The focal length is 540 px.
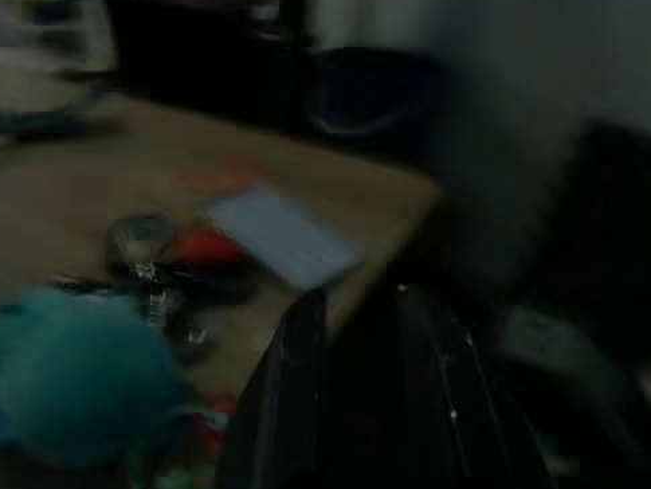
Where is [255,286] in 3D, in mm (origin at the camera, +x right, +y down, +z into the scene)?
(-40, 25, 314)

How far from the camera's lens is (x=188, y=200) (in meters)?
0.39

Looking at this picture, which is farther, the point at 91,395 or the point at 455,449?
the point at 91,395

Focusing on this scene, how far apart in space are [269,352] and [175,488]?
142mm

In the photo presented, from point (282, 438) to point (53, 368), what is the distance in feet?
0.51

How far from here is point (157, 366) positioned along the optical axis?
219 millimetres

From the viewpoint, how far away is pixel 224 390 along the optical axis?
25.1cm

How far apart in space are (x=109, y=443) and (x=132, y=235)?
0.15 metres

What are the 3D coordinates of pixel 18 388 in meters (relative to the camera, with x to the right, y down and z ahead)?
(-0.108, 0.051, 0.190)

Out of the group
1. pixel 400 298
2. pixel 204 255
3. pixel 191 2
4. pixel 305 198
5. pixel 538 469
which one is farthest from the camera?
pixel 191 2

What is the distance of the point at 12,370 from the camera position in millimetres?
194

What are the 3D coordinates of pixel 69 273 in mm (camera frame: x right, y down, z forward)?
(-149, 17, 314)

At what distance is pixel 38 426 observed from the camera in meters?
0.19

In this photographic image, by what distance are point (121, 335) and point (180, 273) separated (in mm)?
84

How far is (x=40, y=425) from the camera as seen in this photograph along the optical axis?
0.614 feet

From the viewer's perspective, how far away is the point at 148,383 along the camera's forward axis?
21.2 centimetres

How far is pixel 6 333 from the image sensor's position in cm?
21.5

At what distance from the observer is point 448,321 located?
8.8 cm

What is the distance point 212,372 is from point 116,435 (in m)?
0.06

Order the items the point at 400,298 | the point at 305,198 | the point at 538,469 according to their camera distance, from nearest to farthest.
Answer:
1. the point at 538,469
2. the point at 400,298
3. the point at 305,198

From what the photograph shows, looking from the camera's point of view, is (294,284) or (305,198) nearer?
(294,284)

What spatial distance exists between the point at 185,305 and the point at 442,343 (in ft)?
0.74

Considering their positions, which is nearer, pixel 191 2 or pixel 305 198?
pixel 305 198
